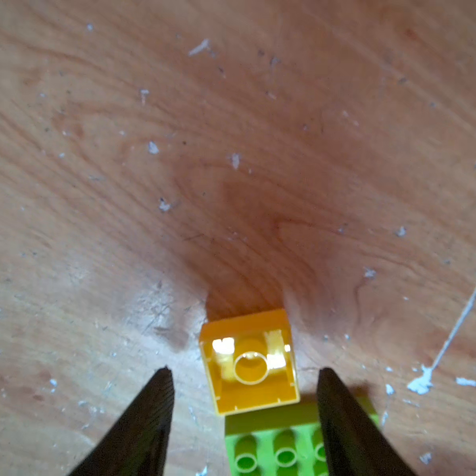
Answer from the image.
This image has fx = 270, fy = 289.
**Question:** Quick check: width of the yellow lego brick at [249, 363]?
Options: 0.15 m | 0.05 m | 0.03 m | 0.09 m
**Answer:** 0.03 m

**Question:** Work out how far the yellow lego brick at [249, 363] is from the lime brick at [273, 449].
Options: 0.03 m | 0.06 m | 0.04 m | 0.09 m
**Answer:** 0.04 m

